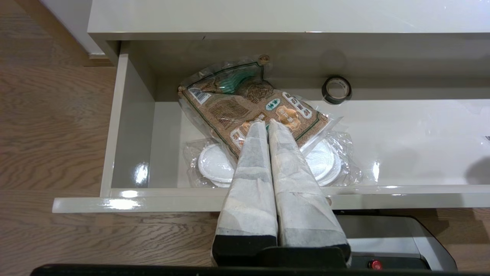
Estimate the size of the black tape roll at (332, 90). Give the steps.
Physical size: about 6.7 cm
Opposite edges: (323, 95), (349, 83)
Apparent size = sqrt((349 - 323)^2 + (95 - 83)^2) = 29 px
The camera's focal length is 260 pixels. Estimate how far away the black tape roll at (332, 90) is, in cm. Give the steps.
Distance = focal length * physical size / apparent size = 260 * 6.7 / 29 = 60.1 cm
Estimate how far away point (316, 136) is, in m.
0.53
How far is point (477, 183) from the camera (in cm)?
55.0
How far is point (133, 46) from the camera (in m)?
0.47
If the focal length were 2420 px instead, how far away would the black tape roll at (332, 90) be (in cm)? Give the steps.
Distance = focal length * physical size / apparent size = 2420 * 6.7 / 29 = 559.1 cm
